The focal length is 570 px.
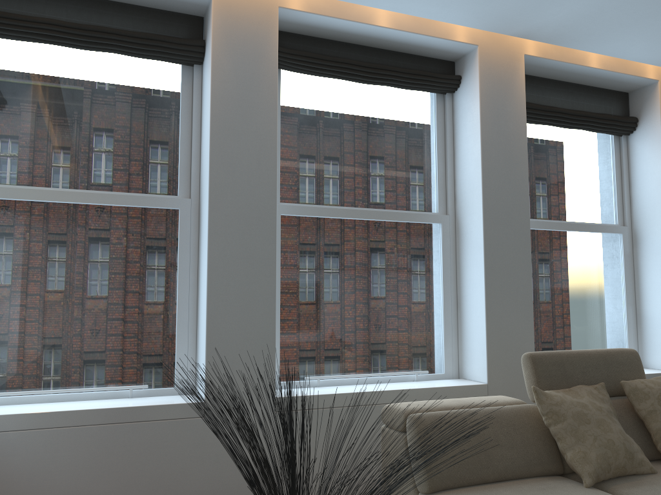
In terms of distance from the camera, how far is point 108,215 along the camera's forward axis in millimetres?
3321

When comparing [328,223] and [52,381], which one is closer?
[52,381]

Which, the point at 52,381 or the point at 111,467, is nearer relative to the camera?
the point at 111,467

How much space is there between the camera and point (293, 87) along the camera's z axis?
3.86 meters

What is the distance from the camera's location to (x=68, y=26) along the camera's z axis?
3.22 metres

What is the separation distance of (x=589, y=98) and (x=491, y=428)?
320 centimetres

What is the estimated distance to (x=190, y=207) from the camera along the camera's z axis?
11.5 feet

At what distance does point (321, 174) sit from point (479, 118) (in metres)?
1.16

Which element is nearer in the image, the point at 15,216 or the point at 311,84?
the point at 15,216

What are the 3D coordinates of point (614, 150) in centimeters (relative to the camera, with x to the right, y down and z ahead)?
(242, -83, 488)

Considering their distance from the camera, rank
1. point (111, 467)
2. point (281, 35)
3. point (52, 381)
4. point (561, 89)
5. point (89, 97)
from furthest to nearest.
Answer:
point (561, 89) → point (281, 35) → point (89, 97) → point (52, 381) → point (111, 467)

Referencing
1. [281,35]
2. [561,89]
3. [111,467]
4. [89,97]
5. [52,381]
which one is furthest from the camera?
[561,89]

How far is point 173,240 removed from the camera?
3443 millimetres

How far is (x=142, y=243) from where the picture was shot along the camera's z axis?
11.1 feet

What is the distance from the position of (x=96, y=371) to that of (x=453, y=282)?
2.42 meters

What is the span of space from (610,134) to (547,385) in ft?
9.15

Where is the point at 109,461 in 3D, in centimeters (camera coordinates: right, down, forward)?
(-112, 108, 290)

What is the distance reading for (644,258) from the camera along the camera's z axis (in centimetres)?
470

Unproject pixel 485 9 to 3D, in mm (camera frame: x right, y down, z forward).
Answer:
(951, -1457, 3506)

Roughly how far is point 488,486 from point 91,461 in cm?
193

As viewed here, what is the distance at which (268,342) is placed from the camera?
10.7 ft

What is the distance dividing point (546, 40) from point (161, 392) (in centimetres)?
339

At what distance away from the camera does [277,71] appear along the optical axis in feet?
11.2
